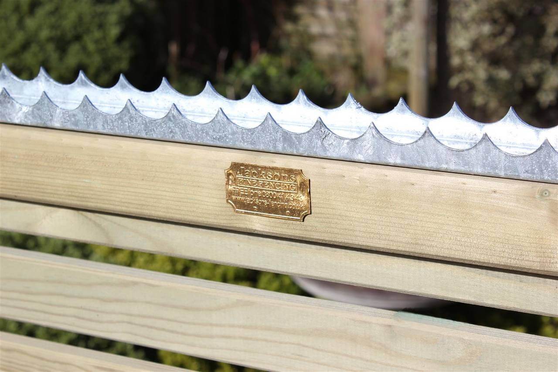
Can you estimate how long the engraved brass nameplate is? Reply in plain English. Maybe 5.0 cm.
